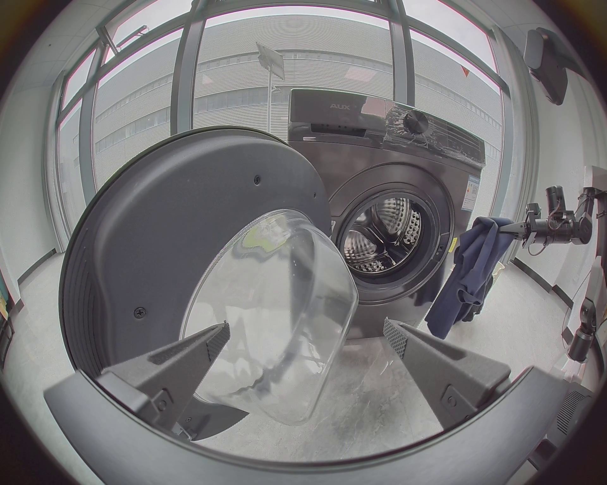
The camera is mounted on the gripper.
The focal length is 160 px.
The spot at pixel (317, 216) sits 11.1 inches from the camera.
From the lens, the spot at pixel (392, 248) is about 29.7 inches away.
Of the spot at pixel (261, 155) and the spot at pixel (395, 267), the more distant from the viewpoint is the spot at pixel (395, 267).
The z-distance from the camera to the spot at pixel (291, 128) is 12.2 inches.
